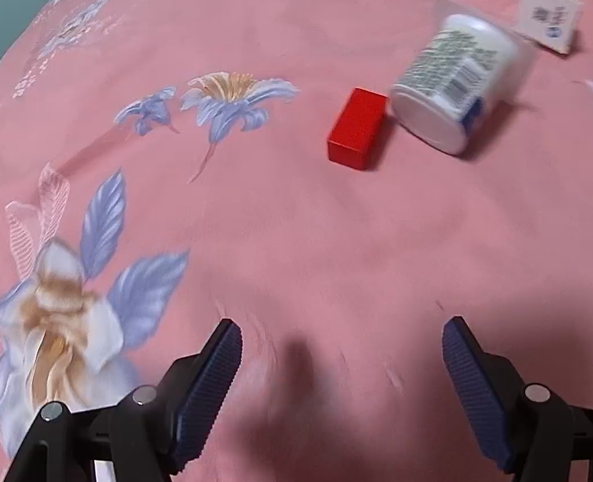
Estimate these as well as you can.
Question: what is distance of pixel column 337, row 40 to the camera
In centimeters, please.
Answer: 22.5cm, roughly.

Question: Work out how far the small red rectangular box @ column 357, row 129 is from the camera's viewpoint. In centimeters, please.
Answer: It's 16.7cm away.

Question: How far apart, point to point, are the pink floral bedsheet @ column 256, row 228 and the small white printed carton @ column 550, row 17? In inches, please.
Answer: They're about 9.4in apart.

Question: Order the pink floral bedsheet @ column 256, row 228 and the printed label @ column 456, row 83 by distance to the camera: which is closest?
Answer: Closer: the printed label

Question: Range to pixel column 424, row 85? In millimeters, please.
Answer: Estimated at 140mm.

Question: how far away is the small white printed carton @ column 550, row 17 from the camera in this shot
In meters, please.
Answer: The small white printed carton @ column 550, row 17 sits about 0.154m away.

